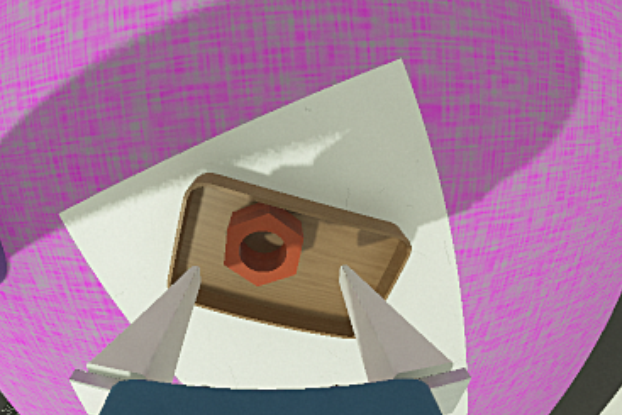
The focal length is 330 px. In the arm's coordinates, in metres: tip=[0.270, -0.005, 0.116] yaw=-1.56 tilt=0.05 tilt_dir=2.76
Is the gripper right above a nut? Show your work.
Nut: pixel (263, 261)
Spot straight below the gripper: (270, 250)
Gap right in the image ≈ -0.004 m
Gap up in the image ≈ -0.002 m
Image right, in the arm's axes = (cos(yaw), sin(yaw)) = (cos(-1.56), sin(-1.56)) = (0.011, -1.000)
Image up, in the arm's axes = (-sin(yaw), cos(yaw)) = (1.000, 0.011)
Move = gap right · image right + gap up · image up = -0.004 · (0.011, -1.000) + (-0.002) · (1.000, 0.011) = (-0.002, 0.004) m
New position = tip + move = (0.270, -0.005) + (-0.002, 0.004) = (0.268, -0.001) m
Distance to move = √((-0.002)² + 0.004²) = 0.004 m
Lined up (within 0.02 m)? 0.004 < 0.02, so yes
